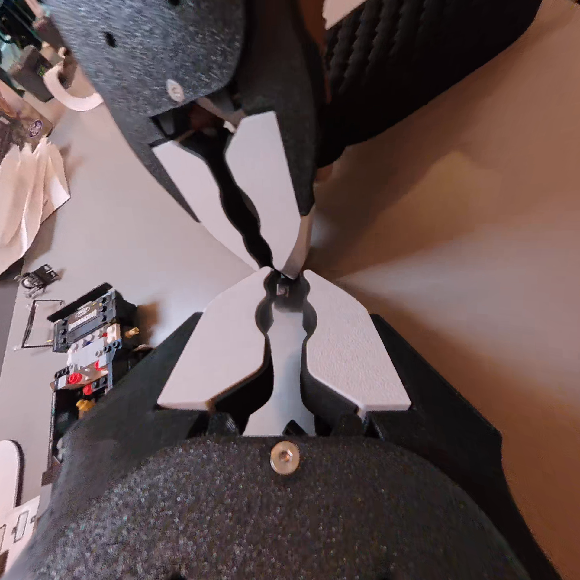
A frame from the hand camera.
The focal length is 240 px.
camera depth of the partly built black lego car near (85,339) ... 187 millimetres
camera-to-crumpled white sheet near (28,194) distance ... 302 millimetres
measured depth of pixel (243,250) ... 140 millimetres
the printed sheet near (15,527) z distance from camera ... 170 millimetres
true distance the partly built black lego car near (85,339) to the crumpled white sheet near (28,194) ... 256 millimetres
pixel (115,540) z distance from camera ... 39 millimetres
proximity winner pixel (265,220) vs pixel (183,230) ... pixel (265,220)
pixel (11,461) depth ... 198 millimetres
